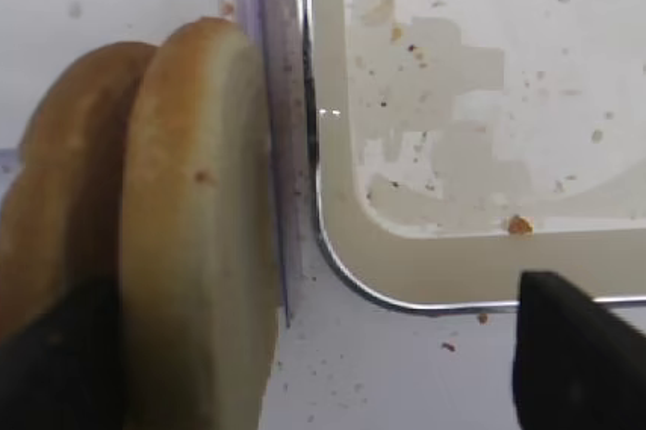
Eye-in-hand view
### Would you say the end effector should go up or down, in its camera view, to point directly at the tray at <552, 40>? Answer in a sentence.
The gripper, to aim squarely at the tray at <552, 40>, must move in the image up.

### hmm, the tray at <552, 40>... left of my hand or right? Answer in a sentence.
To line up with the tray at <552, 40>, the gripper must shift right.

